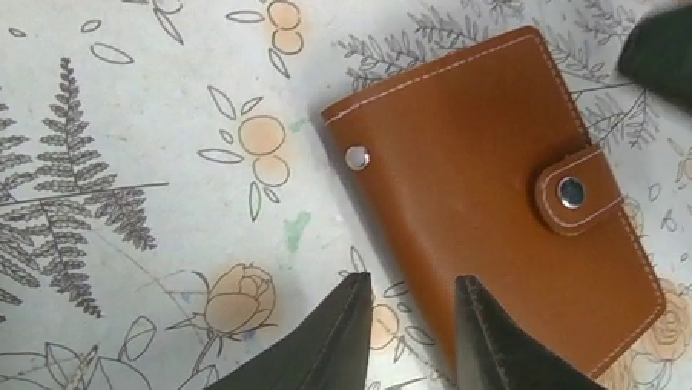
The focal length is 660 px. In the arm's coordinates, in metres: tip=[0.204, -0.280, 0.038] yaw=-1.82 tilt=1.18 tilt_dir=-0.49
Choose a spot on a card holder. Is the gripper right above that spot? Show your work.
Card holder: pixel (471, 157)
Where the gripper would land: (351, 302)
Gap right in the picture ~ 0.029 m
Gap up in the picture ~ 0.041 m
Picture right, in the arm's axes = (cos(yaw), sin(yaw)) = (cos(-1.82), sin(-1.82)) = (-0.247, -0.969)
Picture up, in the arm's axes = (-sin(yaw), cos(yaw)) = (0.969, -0.247)
Move = gap right * picture right + gap up * picture up = 0.029 * (-0.247, -0.969) + 0.041 * (0.969, -0.247) = (0.033, -0.038) m
Goal = tip + move = (0.204, -0.280) + (0.033, -0.038) = (0.237, -0.318) m
Length of the move = sqrt(0.033**2 + (-0.038)**2) = 0.050 m
Lined up (within 0.02 m)? 0.050 >= 0.02, so no
